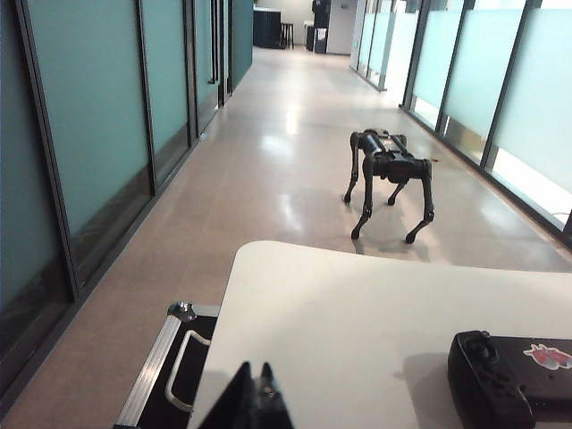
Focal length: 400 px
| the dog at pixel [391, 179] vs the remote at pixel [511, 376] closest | The remote. |
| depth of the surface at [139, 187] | 2.11 m. |
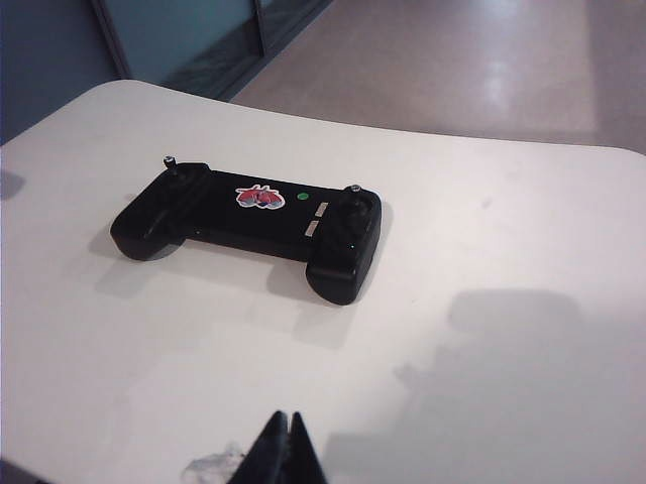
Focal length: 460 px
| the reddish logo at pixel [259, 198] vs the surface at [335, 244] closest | The surface at [335, 244]. |
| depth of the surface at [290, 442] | 0.09 m. |
